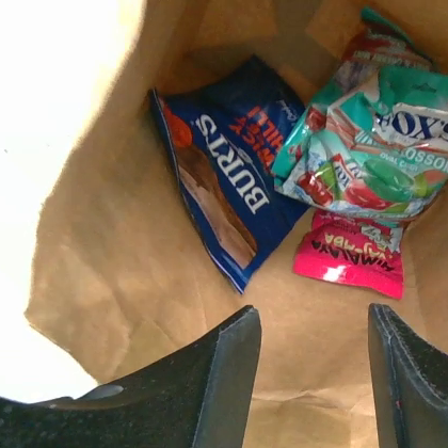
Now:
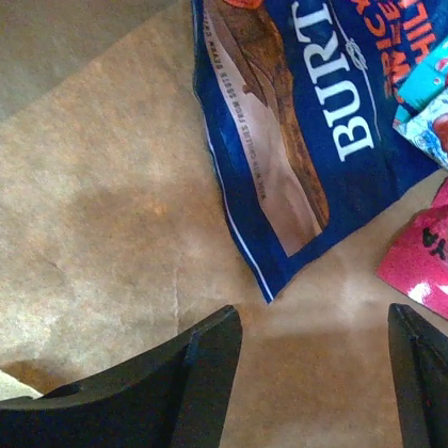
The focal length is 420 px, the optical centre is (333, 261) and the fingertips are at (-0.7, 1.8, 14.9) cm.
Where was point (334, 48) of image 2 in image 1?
[232, 155]
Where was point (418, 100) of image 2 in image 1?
[284, 172]
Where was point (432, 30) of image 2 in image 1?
[280, 133]
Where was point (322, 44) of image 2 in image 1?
[226, 154]
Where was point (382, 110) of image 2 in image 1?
[267, 182]
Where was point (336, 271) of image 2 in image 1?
[270, 273]
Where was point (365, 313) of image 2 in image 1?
[294, 292]
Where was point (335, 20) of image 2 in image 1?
[228, 141]
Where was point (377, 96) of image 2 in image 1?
[262, 175]
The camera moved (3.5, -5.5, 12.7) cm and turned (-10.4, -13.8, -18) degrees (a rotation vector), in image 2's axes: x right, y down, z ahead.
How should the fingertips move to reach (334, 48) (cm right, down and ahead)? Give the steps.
Same point in image 1: (232, 155)
Lens distortion: small
Without the rotation = (232, 155) rotated by (10.4, 13.8, 18) degrees = (382, 61)
Disparity in x = 382 - 334 = 48 px
Pixels from centre = 382 - 333 = 49 px
Depth = (focal length * move right - pixels from centre * move ahead) / disparity = (420 * 3.5 - 49 * 12.7) / 48 = (1470 - 622.3) / 48 = 847.7 / 48 = 17.7 cm
Right of the camera = (x - centre x) * depth / focal length = (334 - 333) * 17.7 / 420 = 0.0 cm
Down from the camera = (y - centre y) * depth / focal length = (48 - 261) * 17.7 / 420 = -9.0 cm
Offset = (right, down, depth) - fingertips = (0.0, -9.0, 17.7) - (-0.7, 1.8, 14.9) = (0.7, -10.8, 2.8) cm
Between the fingers? no
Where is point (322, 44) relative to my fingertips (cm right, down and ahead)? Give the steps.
Same point in image 1: (226, 154)
Lens distortion: small
Without the rotation = (226, 154) rotated by (10.4, 13.8, 18) degrees = (376, 58)
Disparity in x = 376 - 322 = 54 px
Pixels from centre = 376 - 333 = 43 px
Depth = (focal length * move right - pixels from centre * move ahead) / disparity = (420 * 3.5 - 43 * 12.7) / 54 = (1470 - 546.1) / 54 = 923.9 / 54 = 17.1 cm
Right of the camera = (x - centre x) * depth / focal length = (322 - 333) * 17.1 / 420 = -0.4 cm
Down from the camera = (y - centre y) * depth / focal length = (44 - 261) * 17.1 / 420 = -8.8 cm
Offset = (right, down, depth) - fingertips = (-0.4, -8.8, 17.1) - (-0.7, 1.8, 14.9) = (0.3, -10.6, 2.2) cm
Between the fingers? no
